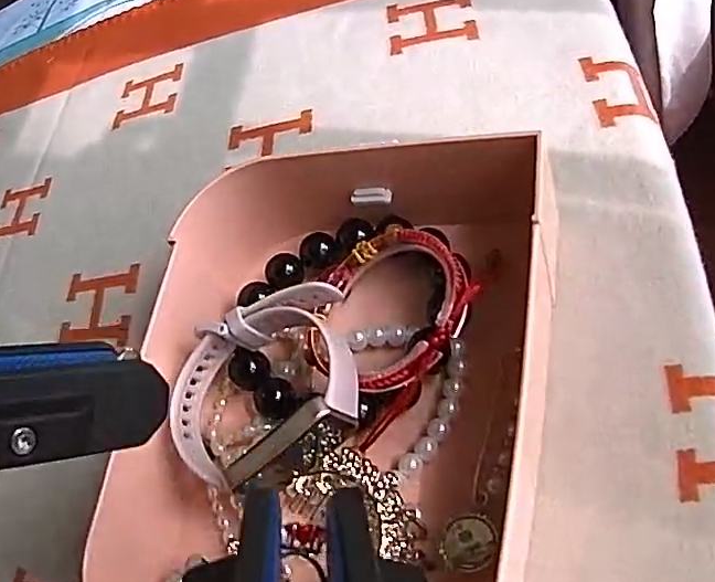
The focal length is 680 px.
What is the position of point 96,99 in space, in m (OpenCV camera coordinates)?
(-0.170, -0.129, 0.411)

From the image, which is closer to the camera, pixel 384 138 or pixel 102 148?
pixel 384 138

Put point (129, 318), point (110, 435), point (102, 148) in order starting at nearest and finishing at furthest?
point (110, 435)
point (129, 318)
point (102, 148)

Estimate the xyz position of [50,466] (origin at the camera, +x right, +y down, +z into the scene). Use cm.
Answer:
(-13.6, 7.8, 27.1)

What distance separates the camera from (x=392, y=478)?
20.6 cm

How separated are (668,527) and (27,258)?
1.122ft

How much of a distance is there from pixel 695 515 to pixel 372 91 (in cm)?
23.5

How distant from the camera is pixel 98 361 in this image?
133 mm

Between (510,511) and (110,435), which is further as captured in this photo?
(510,511)

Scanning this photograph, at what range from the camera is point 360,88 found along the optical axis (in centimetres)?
32.3

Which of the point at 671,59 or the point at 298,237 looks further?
the point at 671,59

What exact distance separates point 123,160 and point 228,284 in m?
0.146

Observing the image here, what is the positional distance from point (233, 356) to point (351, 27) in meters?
0.207

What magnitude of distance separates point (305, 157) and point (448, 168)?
0.052 metres

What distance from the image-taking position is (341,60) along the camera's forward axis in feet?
1.111

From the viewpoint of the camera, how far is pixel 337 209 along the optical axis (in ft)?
0.850

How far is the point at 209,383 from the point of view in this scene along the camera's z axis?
0.794ft

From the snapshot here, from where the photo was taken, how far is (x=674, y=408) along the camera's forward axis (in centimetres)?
19.8

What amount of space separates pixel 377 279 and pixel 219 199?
0.068 metres

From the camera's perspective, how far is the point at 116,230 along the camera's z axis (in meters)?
0.334

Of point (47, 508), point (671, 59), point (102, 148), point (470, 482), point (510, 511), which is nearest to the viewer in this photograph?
point (510, 511)

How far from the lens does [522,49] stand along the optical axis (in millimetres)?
299

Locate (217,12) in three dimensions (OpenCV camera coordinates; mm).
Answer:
(-88, -183, 410)
